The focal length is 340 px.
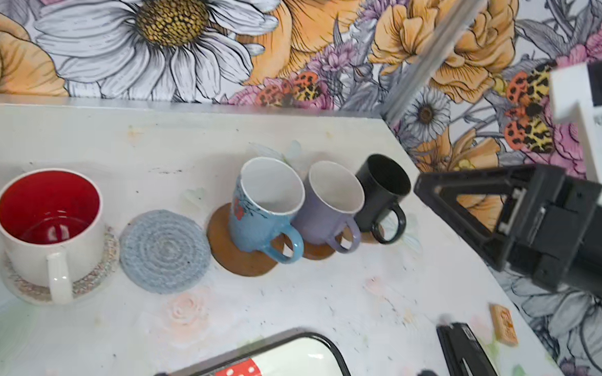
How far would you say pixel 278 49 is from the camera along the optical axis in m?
0.639

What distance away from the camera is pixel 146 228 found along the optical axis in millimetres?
430

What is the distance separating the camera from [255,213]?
387 mm

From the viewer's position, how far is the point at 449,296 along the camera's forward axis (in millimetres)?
581

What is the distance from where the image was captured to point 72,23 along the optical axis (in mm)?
466

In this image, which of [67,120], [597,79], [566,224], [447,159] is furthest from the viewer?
[447,159]

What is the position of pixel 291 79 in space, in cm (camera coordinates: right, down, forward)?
(-2.2, -20.6, 70.6)

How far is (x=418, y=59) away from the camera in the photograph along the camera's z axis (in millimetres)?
823

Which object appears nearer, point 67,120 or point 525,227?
point 525,227

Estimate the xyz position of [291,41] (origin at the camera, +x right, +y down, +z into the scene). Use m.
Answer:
(-0.019, -0.250, 0.639)

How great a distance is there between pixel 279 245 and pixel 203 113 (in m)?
0.276

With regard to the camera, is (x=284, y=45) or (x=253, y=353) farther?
(x=284, y=45)

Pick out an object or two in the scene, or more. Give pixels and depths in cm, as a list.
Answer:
- small wooden block (503, 325): 57.3 cm

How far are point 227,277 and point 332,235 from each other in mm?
159

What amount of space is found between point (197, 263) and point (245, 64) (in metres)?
0.364

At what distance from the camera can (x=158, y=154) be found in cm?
51.8

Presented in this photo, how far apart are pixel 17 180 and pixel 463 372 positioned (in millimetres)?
573

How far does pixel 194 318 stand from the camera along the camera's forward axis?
1.288ft
